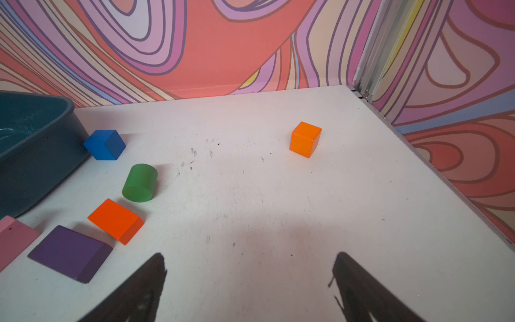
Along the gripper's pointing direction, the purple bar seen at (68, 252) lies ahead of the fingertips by 50 millimeters.
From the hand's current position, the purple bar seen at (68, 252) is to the left.
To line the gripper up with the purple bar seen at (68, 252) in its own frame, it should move 167 millimeters left and 57 millimeters down.
